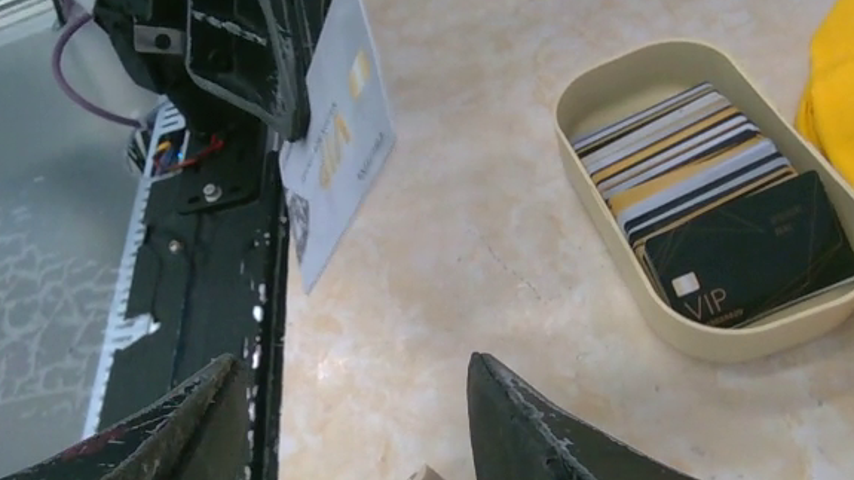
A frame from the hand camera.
1. The beige oval tray at 620,88, left of the hand or right of it?
1. right
2. left
1.
2. The black card at 759,253, left of the hand or right of it?
1. right
2. left
1.
3. If I'm looking through this camera, how far away is the black card at 759,253?
1. 302 millimeters
2. 432 millimeters
1.
4. From the fingertips, how far forward (along the gripper axis) is the beige oval tray at 620,88?
1. 259 millimeters
2. 1142 millimeters
3. 544 millimeters
1.
